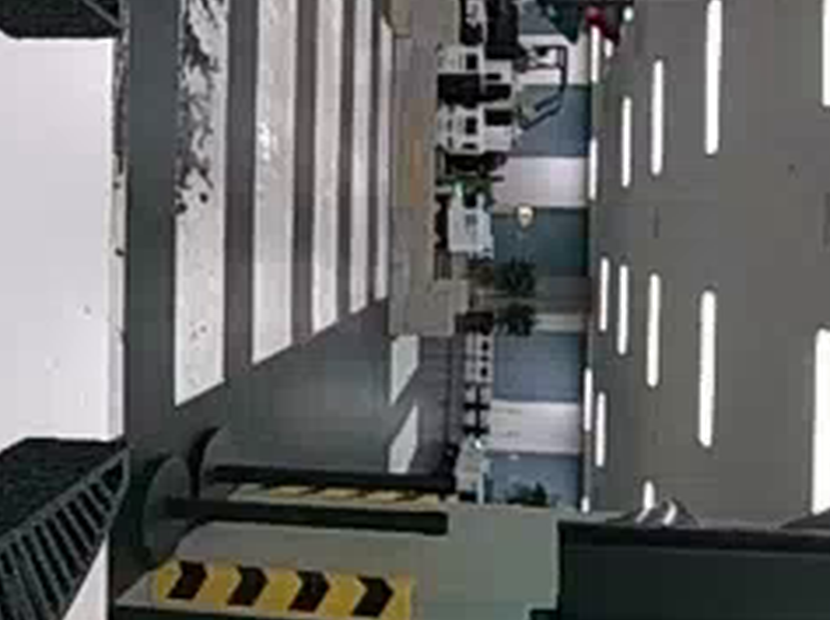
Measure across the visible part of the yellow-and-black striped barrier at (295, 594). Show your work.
Actual size ≈ 76.2 cm
Edge pixels: (154, 583), (409, 604)
Size in pixels = √((409 - 154)² + (604 - 583)²) = 256 px
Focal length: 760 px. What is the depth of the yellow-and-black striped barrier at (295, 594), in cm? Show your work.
Depth = focal length × actual size / size in pixels = 760 × 76.2 / 256 = 226.2 cm
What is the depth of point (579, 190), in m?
12.036
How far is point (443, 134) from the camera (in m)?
9.093
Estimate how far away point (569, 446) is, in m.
12.185
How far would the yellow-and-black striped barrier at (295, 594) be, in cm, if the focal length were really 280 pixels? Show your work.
Depth = focal length × actual size / size in pixels = 280 × 76.2 / 256 = 83.3 cm
